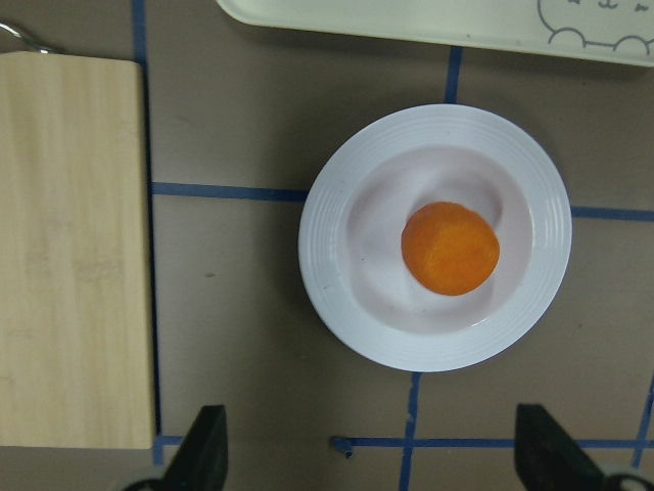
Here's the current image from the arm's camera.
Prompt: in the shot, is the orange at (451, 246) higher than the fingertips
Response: yes

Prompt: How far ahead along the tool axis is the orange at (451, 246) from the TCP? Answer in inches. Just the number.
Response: 7.3

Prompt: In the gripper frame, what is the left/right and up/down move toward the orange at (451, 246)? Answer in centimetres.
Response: right 7.3, up 3.8

